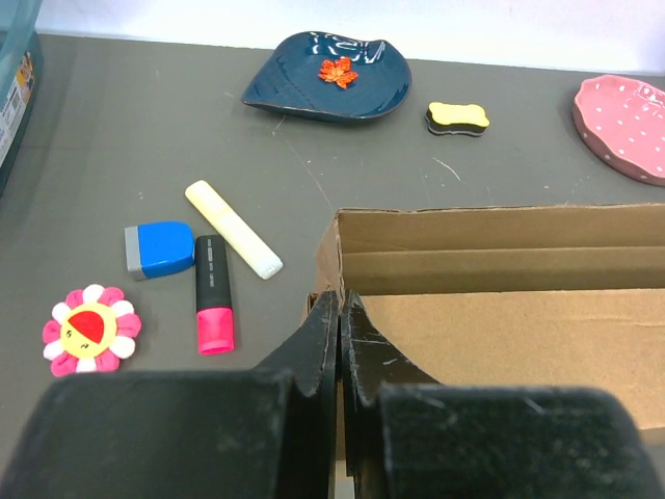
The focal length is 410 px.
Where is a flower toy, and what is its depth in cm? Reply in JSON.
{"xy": [88, 327], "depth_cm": 29.4}
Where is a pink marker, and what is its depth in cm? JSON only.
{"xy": [213, 296], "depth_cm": 32.5}
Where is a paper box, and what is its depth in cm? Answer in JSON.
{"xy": [499, 322], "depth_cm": 17.0}
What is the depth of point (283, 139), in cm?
44.5
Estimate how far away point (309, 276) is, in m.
0.365
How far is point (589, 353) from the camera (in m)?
0.167
